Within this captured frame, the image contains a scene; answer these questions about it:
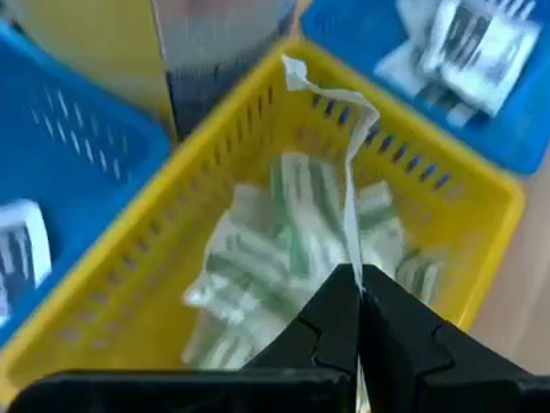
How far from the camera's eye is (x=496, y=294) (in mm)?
202

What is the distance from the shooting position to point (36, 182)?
0.194 m

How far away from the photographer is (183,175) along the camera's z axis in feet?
0.490

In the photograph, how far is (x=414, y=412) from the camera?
6.1 centimetres

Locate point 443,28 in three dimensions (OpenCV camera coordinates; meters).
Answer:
(0.090, -0.095, 0.223)

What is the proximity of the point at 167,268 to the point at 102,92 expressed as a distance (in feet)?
0.233

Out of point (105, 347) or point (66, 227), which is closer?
point (105, 347)

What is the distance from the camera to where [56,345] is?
136mm

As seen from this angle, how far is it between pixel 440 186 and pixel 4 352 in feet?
0.525

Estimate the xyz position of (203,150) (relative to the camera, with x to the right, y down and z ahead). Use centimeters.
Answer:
(-2.4, -1.9, 15.2)

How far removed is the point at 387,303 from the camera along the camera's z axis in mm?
80

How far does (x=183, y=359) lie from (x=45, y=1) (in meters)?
0.125

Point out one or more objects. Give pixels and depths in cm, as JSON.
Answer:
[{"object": "yellow bin", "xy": [106, 327], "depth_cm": 16.1}]

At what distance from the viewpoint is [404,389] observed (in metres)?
0.065

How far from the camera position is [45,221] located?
18.9 centimetres

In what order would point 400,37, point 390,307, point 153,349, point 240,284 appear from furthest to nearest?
point 400,37 > point 153,349 > point 240,284 > point 390,307

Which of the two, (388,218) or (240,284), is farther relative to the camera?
(388,218)

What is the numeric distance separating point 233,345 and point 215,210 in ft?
0.198
